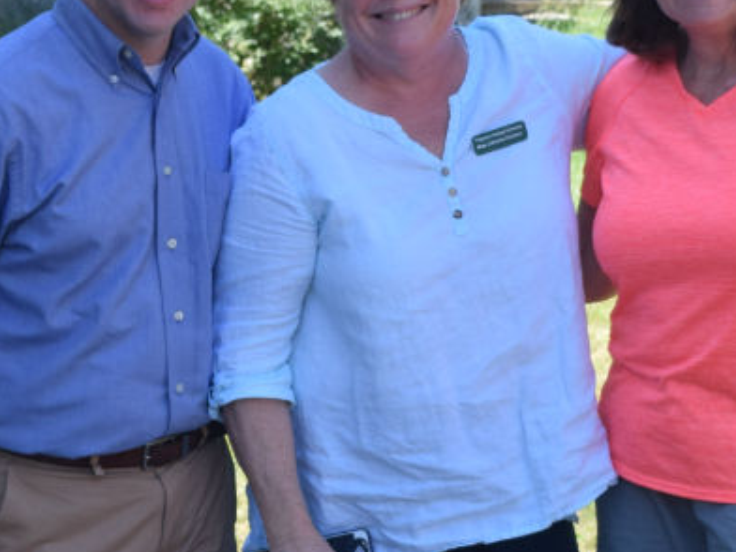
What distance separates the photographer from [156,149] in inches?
113

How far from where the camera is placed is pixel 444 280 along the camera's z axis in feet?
8.94

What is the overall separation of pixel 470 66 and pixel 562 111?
18cm

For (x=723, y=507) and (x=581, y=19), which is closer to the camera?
(x=723, y=507)

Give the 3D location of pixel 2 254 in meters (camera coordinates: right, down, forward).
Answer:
(-0.60, -0.04, 2.81)

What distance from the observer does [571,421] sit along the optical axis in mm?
2830

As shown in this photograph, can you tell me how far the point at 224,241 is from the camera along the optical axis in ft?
9.28

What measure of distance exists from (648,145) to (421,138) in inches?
14.9

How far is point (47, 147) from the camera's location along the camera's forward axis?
9.12 ft

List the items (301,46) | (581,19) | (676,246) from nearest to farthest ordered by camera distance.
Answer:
(676,246) < (301,46) < (581,19)

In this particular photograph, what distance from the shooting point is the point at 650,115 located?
112 inches

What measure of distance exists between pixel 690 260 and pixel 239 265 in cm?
73

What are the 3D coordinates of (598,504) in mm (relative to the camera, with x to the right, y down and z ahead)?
(403, 399, 2994)

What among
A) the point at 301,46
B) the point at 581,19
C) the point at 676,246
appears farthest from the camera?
the point at 581,19

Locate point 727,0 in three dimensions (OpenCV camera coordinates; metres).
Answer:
(0.58, -0.44, 2.74)

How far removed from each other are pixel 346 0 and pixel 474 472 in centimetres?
80

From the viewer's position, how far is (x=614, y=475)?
2915mm

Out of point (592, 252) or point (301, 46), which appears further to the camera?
point (301, 46)

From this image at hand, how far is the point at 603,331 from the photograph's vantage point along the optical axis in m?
7.24

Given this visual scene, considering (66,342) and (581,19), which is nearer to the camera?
(66,342)

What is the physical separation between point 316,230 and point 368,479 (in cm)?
42

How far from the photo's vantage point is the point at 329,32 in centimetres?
986

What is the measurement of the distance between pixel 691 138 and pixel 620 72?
0.78ft
